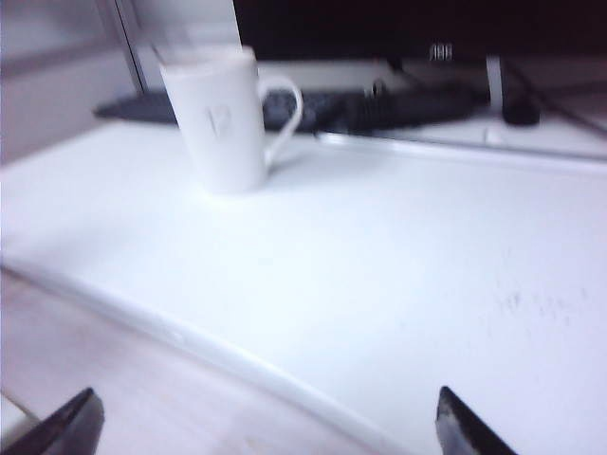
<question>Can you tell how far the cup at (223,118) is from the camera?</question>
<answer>Approximately 0.377 meters</answer>
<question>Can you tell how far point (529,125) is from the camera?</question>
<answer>Approximately 0.475 meters</answer>
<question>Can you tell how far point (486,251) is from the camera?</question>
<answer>Approximately 0.297 meters</answer>
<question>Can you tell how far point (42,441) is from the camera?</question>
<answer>Approximately 0.077 meters</answer>
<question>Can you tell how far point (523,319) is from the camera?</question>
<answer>Approximately 0.240 meters</answer>
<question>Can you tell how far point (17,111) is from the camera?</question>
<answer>Approximately 0.793 meters</answer>
